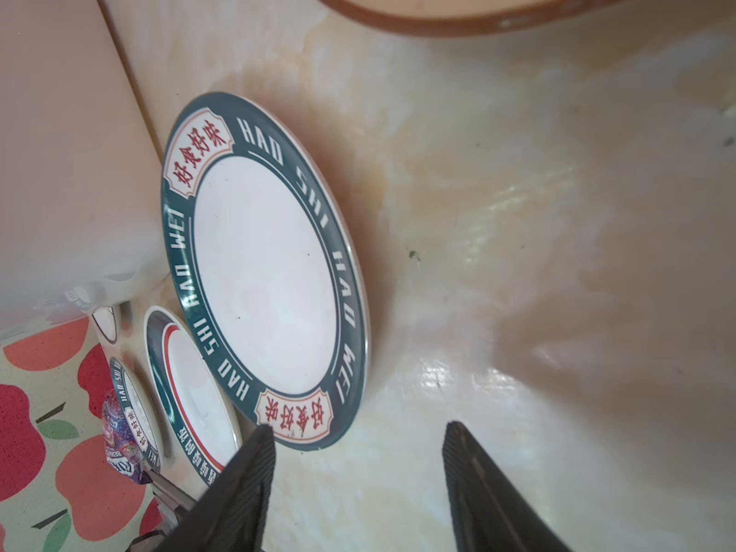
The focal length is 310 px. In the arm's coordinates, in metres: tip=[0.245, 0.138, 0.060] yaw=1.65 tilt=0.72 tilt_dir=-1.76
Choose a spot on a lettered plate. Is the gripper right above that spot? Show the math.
Lettered plate: pixel (266, 268)
Going straight down, the gripper lands at: (425, 369)
Error right in the image ≈ -0.092 m
Error up in the image ≈ 0.025 m
Image right, in the arm's axes = (cos(yaw), sin(yaw)) = (cos(1.65), sin(1.65)) = (-0.079, 0.997)
Image up, in the arm's axes = (-sin(yaw), cos(yaw)) = (-0.997, -0.079)
Move = error right × image right + error up × image up = -0.092 × (-0.079, 0.997) + 0.025 × (-0.997, -0.079) = (-0.018, -0.094) m
Target = tip + move = (0.245, 0.138) + (-0.018, -0.094) = (0.227, 0.044) m
Distance to move = √((-0.018)² + (-0.094)²) = 0.096 m
Lined up (within 0.02 m)? 0.096 ≥ 0.02, so no
